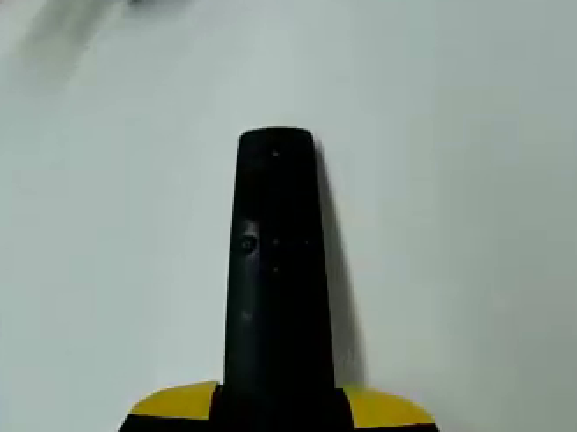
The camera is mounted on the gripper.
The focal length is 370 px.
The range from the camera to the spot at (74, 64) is thirty-one centimetres.
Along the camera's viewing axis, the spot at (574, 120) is sixteen centimetres out.
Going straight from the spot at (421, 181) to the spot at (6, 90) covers forty-seven centimetres.
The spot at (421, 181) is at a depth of seventeen centimetres.
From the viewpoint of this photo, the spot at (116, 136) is twenty-four centimetres away.
